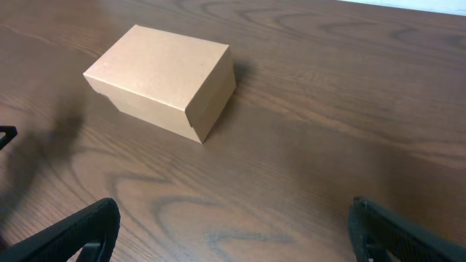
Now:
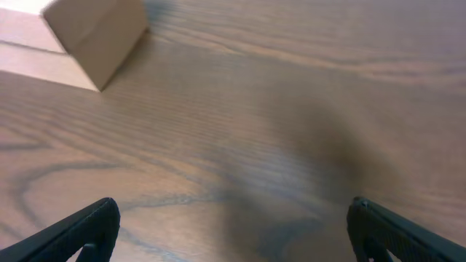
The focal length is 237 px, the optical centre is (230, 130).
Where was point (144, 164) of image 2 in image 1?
[233, 206]
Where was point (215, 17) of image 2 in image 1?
[289, 83]
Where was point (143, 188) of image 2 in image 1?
[233, 223]
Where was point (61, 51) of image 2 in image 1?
[188, 126]
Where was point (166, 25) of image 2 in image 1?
[249, 88]
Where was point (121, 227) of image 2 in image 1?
[218, 248]
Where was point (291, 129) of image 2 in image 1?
[342, 195]
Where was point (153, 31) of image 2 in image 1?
[239, 93]
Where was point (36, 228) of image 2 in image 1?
[169, 238]
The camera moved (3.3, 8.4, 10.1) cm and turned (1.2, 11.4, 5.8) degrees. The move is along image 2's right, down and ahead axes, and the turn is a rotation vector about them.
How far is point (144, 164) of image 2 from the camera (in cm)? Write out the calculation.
In image 1: (233, 206)
Lens distortion: small
Without the rotation = (233, 206) rotated by (-1.2, -11.4, -5.8) degrees = (193, 214)
Shift in y = 214 − 164 = 50 px
Pixels from centre = 214 − 130 = 84 px
Depth = (focal length × move down − pixels from centre × move ahead) ÷ shift = (237 × 8.4 − 84 × 10.1) ÷ 50 = (1990.8 − 848.4) ÷ 50 = 1142.4 ÷ 50 = 22.8 cm
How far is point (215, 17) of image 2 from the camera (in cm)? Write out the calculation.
In image 1: (289, 83)
Lens distortion: small
Without the rotation = (289, 83) rotated by (-1.2, -11.4, -5.8) degrees = (236, 86)
Shift in y = 86 − 17 = 69 px
Pixels from centre = 86 − 130 = -44 px
Depth = (focal length × move down − pixels from centre × move ahead) ÷ shift = (237 × 8.4 − (-44) × 10.1) ÷ 69 = (1990.8 − (-444.4)) ÷ 69 = 2435.2 ÷ 69 = 35.3 cm
